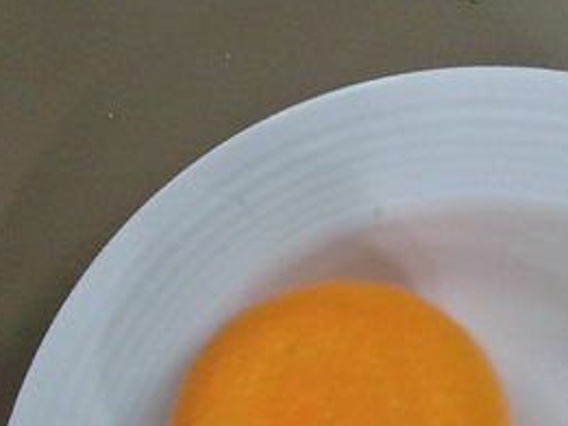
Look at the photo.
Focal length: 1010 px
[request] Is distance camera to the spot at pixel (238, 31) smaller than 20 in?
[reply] Yes.
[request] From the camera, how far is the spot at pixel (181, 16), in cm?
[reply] Roughly 28.3 cm from the viewpoint.
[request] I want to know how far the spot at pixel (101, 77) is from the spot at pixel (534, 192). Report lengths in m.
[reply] Roughly 0.122 m.
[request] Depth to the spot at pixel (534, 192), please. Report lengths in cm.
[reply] Roughly 25.0 cm from the viewpoint.
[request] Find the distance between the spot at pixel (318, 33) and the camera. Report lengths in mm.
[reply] Depth: 286 mm.
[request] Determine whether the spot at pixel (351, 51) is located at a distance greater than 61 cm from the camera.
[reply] No.
